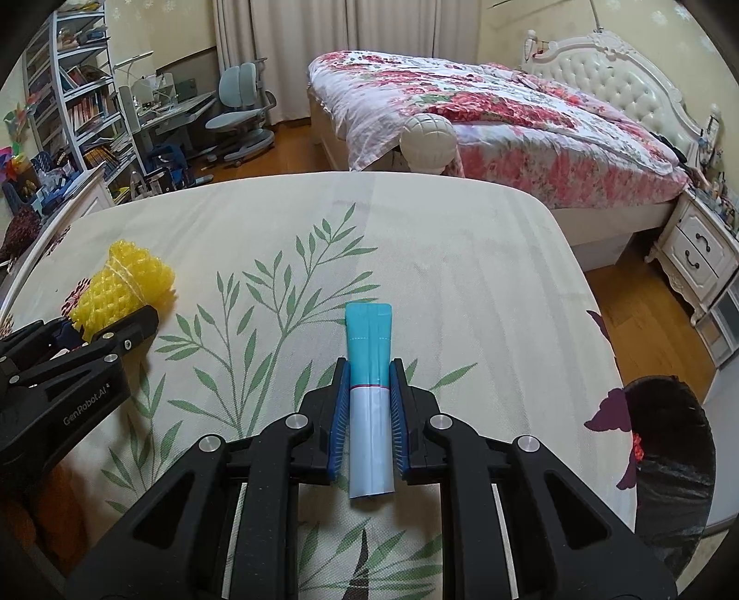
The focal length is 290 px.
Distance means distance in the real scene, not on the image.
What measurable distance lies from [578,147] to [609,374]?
2.206 feet

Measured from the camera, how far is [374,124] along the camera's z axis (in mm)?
456

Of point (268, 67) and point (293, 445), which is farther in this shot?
point (268, 67)

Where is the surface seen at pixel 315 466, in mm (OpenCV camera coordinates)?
(-14, 42, 61)

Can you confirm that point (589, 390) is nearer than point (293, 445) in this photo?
No

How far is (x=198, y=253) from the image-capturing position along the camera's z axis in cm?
19.0

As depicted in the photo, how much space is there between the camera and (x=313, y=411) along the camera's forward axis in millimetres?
84

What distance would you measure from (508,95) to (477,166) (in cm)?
43.3

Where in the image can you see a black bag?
(675,462)

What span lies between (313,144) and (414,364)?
2.245m

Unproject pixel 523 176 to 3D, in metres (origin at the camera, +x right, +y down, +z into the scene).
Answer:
(0.331, -0.264, 0.514)

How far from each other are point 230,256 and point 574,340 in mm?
234

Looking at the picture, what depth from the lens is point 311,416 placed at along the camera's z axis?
81mm

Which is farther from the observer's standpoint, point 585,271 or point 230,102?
point 230,102

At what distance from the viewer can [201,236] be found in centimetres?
20.3

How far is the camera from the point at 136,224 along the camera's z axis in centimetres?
23.8

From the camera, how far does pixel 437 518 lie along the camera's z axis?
0.086 meters

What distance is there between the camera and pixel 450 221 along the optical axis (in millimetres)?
204
